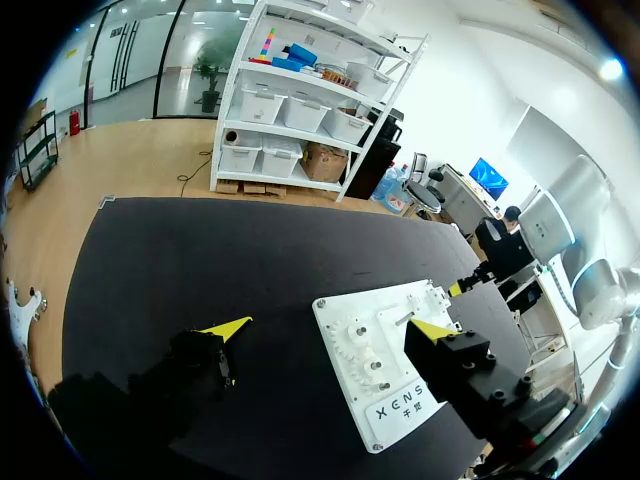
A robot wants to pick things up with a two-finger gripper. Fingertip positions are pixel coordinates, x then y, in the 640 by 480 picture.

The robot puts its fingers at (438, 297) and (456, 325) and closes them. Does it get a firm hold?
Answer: No

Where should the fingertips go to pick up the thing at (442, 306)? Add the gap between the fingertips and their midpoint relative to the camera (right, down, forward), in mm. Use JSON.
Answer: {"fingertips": [[427, 285], [445, 315]], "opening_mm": 81, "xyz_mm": [233, 122, 406]}

